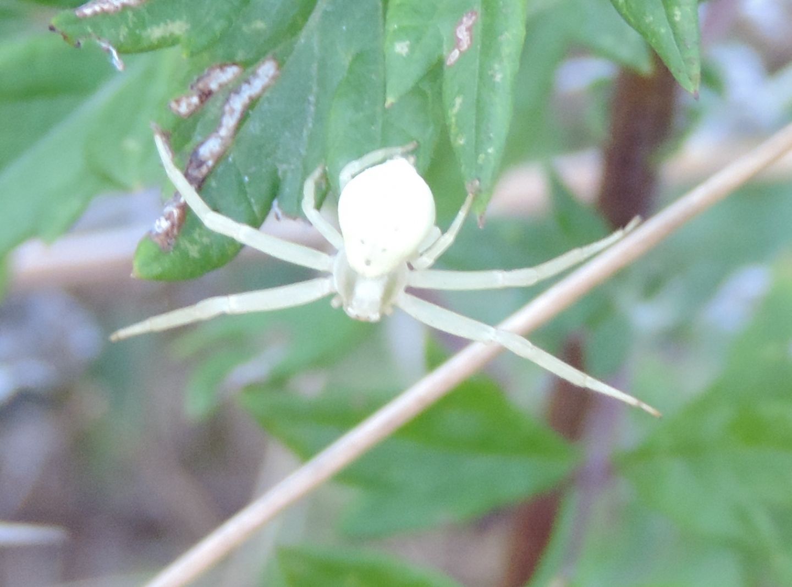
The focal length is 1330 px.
* **the crab spider at 376,259 overall length:** 23mm
* **depth at the crab spider at 376,259:** 56mm
